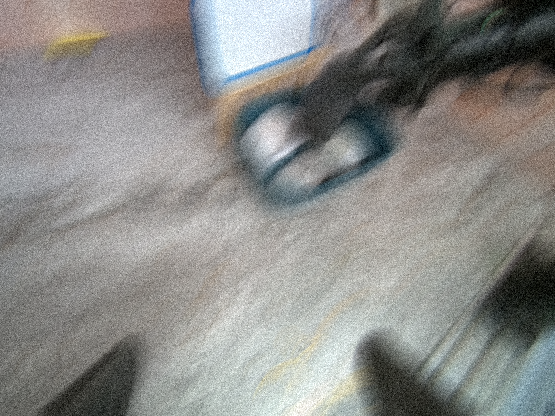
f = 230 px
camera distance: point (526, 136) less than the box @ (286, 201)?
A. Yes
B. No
B
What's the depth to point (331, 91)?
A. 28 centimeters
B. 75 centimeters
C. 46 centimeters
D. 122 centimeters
A
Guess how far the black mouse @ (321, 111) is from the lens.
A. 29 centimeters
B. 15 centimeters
A
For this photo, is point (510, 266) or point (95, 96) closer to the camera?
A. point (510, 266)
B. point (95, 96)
B
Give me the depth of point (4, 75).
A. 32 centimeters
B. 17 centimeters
A
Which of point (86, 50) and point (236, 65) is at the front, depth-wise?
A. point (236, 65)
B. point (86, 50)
A
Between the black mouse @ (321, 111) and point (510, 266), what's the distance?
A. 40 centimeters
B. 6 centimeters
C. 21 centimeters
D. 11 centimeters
A
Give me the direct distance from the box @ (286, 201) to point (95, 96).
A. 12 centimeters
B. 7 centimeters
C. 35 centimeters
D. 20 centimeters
C
